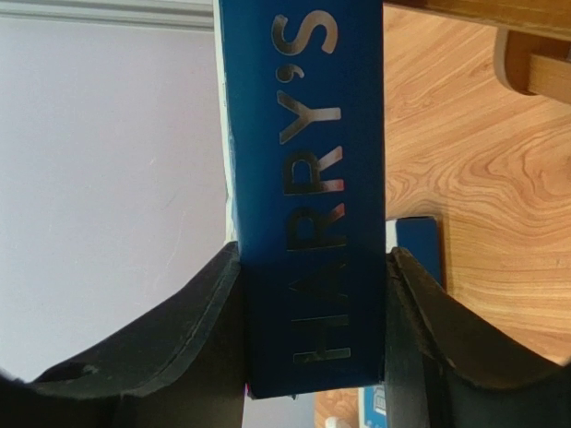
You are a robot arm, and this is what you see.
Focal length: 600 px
**What distance separates the surface at (306, 357) from the camera?
A. 29 centimeters
B. 13 centimeters**
B. 13 centimeters

**What is the depth separation between the surface at (178, 423) and the surface at (40, 136), the farther of the two?
A. 75 centimeters
B. 148 centimeters**
A. 75 centimeters

**What's the depth of the surface at (208, 34) in this frame?
A. 89 centimeters
B. 42 centimeters
C. 412 centimeters
D. 192 centimeters**
A. 89 centimeters

